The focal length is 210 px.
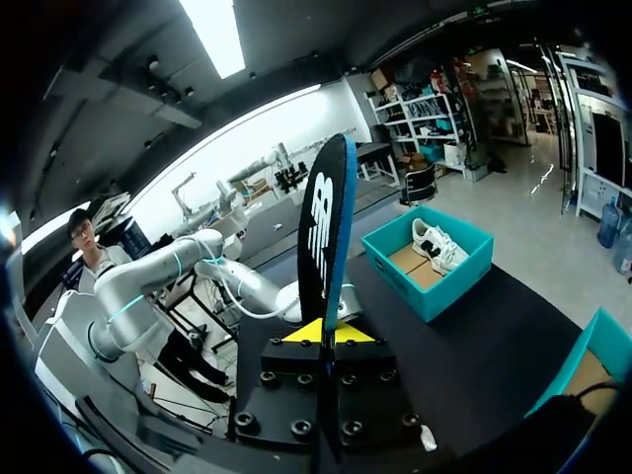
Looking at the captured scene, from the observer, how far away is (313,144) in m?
3.743

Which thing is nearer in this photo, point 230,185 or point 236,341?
point 230,185

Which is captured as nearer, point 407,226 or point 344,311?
point 344,311

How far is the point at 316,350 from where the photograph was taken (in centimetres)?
8.1

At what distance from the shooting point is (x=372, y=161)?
3.286 metres

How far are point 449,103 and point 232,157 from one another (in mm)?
4267

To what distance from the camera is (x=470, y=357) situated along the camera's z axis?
1.204 ft

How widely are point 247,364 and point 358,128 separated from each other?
16.279ft

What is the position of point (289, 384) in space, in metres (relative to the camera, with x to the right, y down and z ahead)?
(-0.015, 0.055, 0.066)

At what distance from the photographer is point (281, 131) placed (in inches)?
156.12

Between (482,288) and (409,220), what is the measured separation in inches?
15.67

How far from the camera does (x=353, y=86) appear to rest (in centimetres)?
385.4

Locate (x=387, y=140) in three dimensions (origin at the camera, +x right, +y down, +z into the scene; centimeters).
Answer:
(129.4, -228.6, 410.1)

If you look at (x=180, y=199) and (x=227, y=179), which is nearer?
(x=227, y=179)

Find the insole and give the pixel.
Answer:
(325, 222)

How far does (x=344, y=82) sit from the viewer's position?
3.830 m

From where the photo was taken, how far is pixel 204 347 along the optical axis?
1.957 metres

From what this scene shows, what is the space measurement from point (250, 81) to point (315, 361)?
517.8 cm
